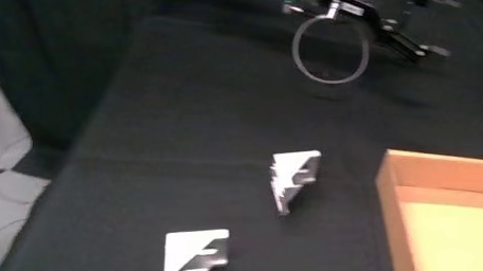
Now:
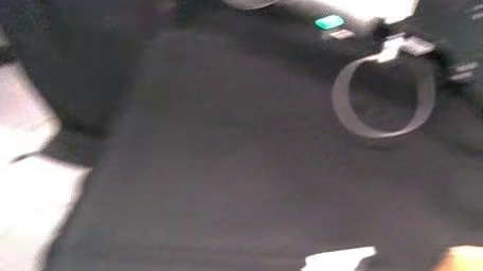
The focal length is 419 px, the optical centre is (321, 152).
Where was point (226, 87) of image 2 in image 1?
[201, 55]
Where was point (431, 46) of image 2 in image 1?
[361, 9]
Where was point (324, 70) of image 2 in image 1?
[284, 46]
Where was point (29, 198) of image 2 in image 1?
[4, 211]
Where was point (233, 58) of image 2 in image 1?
[207, 36]
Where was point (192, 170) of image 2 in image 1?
[175, 110]
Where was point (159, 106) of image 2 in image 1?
[145, 67]
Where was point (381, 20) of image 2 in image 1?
out of view
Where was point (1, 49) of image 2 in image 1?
out of view
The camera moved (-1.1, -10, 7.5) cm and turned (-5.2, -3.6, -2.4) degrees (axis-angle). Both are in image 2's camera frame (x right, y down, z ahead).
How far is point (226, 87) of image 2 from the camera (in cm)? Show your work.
In image 1: (201, 55)
Lens distortion: small
Without the rotation = (201, 55) rotated by (5.2, 3.6, 2.4) degrees = (231, 11)
Disparity in y = 11 - 87 = -76 px
Pixels from centre = 11 - 152 = -141 px
Depth = (focal length × move down - pixels from centre × move ahead) / disparity = (419 × (-10) - (-141) × 7.5) / (-76) = (-4190 - (-1057.5)) / (-76) = -3132.5 / (-76) = 41.2 cm
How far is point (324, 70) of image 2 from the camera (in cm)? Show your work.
In image 1: (284, 46)
Lens distortion: small
Without the rotation = (284, 46) rotated by (5.2, 3.6, 2.4) degrees = (315, 4)
Disparity in y = 4 - 70 = -66 px
Pixels from centre = 4 - 152 = -148 px
Depth = (focal length × move down - pixels from centre × move ahead) / disparity = (419 × (-10) - (-148) × 7.5) / (-66) = (-4190 - (-1110)) / (-66) = -3080 / (-66) = 46.7 cm
